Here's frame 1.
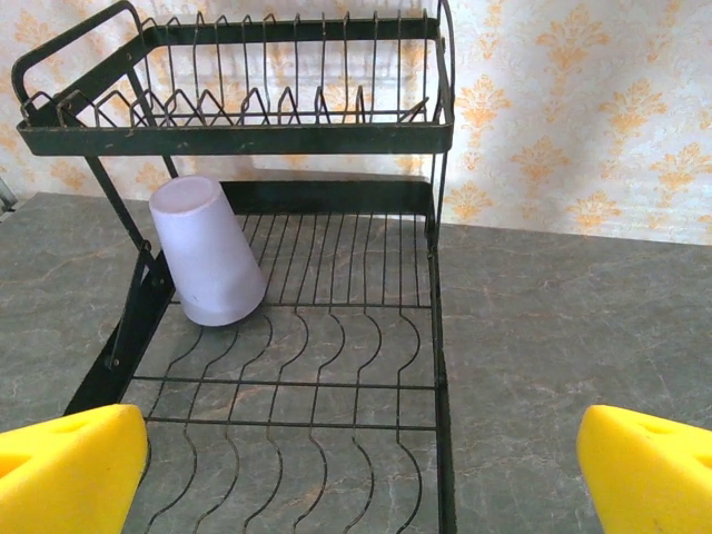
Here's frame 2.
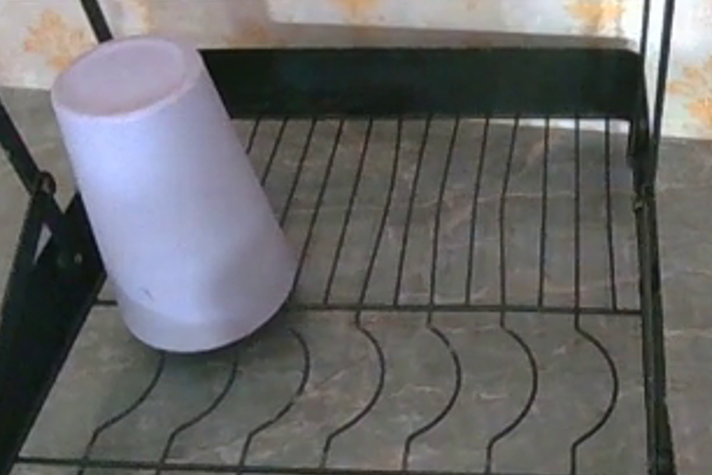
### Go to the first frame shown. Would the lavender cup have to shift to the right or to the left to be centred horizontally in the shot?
Right

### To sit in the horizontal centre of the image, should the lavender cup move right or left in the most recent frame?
Right

